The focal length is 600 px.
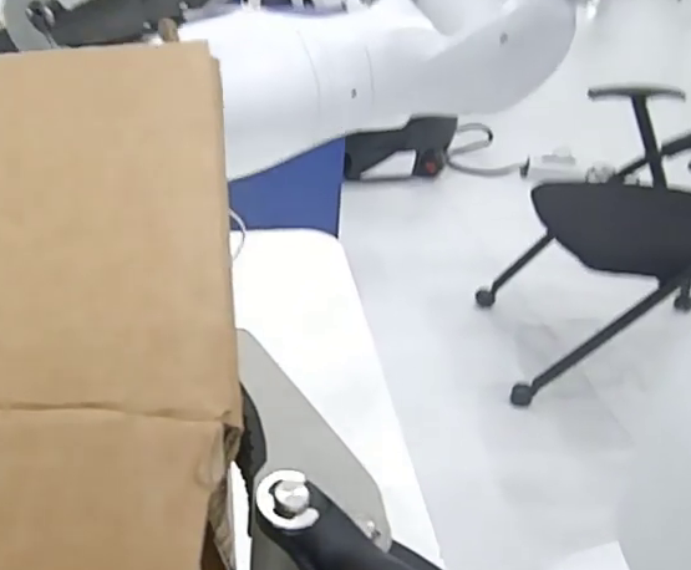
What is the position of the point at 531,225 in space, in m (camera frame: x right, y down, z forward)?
(0.675, -0.213, 2.413)

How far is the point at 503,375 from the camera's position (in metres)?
1.65

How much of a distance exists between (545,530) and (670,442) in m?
0.99

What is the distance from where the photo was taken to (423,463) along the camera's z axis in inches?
53.36

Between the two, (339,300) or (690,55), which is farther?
(690,55)

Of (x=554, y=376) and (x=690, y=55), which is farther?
(x=690, y=55)

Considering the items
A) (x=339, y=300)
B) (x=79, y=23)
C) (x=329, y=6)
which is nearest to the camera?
(x=79, y=23)

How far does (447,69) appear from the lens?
42.4 centimetres

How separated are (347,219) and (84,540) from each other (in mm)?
2349

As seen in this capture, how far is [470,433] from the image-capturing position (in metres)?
1.45

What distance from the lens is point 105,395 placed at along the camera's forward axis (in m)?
0.07

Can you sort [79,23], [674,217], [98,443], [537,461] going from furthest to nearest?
1. [674,217]
2. [537,461]
3. [79,23]
4. [98,443]

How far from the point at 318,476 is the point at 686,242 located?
152.2 centimetres

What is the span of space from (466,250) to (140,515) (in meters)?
2.20

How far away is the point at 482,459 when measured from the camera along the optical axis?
138.3cm

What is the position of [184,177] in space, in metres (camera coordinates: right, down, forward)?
(-0.024, -0.016, 0.088)

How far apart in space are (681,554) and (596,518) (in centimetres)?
104.6

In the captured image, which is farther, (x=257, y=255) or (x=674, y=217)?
(x=674, y=217)

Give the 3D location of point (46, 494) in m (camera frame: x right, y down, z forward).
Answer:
(-0.031, 0.022, 0.057)

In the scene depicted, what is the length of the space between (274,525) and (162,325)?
0.03 metres

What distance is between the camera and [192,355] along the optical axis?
2.77 inches

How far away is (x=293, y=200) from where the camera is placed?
1649 mm

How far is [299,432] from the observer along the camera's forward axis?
96 millimetres
